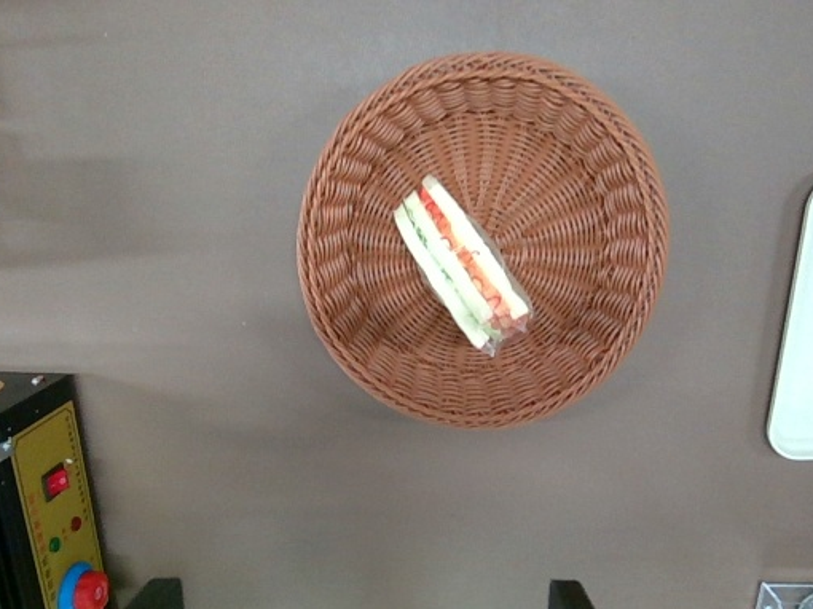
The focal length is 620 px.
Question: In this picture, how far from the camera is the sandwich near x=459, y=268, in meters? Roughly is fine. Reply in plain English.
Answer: From the viewpoint of this photo, the sandwich near x=459, y=268 is 0.46 meters away.

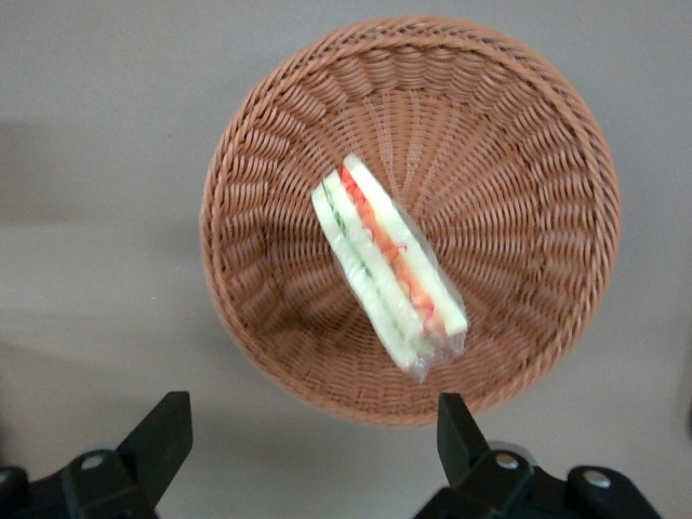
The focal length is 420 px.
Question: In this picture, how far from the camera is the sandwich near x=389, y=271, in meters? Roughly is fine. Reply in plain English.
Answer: From the viewpoint of this photo, the sandwich near x=389, y=271 is 0.26 meters away.

